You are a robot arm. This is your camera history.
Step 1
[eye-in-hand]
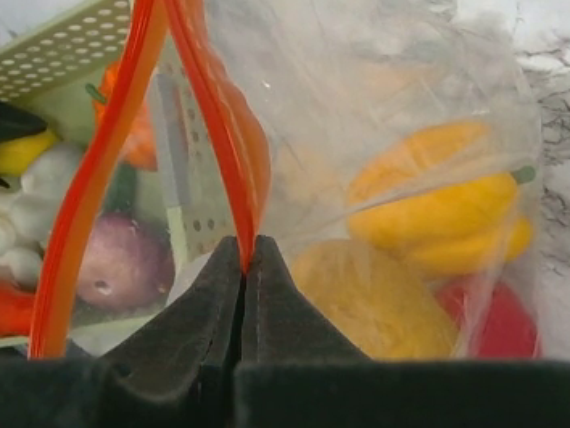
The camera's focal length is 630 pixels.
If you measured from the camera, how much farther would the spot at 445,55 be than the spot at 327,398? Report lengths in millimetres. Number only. 325
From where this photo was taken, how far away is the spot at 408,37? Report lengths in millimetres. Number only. 370
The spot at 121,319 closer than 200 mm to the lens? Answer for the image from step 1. no
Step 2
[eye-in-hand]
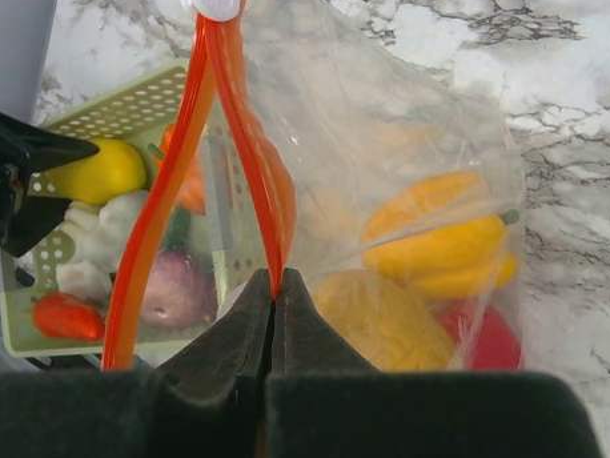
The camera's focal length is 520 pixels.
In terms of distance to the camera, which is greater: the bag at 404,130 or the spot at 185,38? spot at 185,38
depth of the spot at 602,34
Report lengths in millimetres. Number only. 310
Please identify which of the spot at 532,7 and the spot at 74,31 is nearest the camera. spot at 532,7
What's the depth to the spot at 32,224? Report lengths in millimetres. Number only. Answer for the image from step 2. 456
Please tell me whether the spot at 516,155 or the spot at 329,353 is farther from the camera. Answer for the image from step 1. spot at 516,155
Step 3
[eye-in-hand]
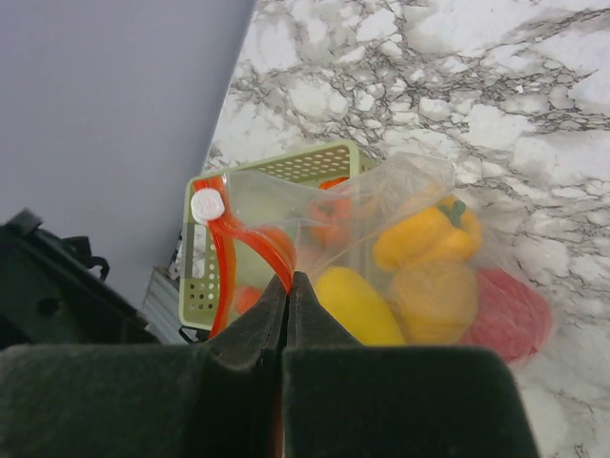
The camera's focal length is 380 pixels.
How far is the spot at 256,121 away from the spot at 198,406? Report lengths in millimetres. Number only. 593
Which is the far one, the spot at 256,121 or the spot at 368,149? spot at 256,121
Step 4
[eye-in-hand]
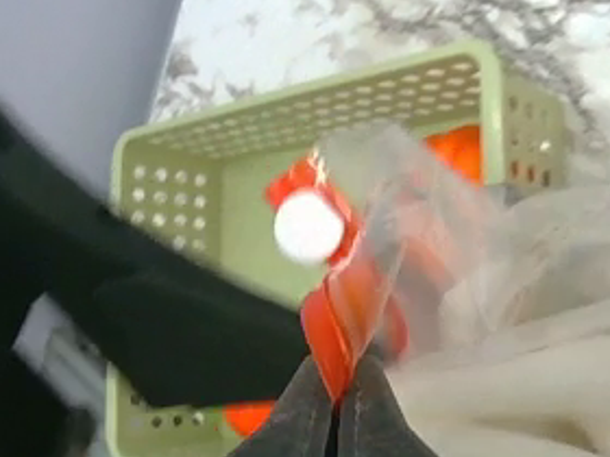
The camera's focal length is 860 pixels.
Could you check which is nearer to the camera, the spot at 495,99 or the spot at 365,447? spot at 365,447
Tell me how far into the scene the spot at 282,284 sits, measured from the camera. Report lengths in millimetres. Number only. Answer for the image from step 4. 556
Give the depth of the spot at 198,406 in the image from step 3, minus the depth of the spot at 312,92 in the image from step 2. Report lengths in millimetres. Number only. -362
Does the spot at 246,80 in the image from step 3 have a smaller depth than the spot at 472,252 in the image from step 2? no
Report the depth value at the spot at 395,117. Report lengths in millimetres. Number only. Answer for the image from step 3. 435
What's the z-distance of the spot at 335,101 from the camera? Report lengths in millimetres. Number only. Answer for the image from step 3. 494
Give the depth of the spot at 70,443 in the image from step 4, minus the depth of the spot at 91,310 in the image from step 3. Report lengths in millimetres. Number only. 47
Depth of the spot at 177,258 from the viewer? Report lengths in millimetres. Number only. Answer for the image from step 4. 217
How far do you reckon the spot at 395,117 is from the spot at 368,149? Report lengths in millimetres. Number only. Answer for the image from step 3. 48
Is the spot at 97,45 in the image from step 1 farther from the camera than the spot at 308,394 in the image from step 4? yes
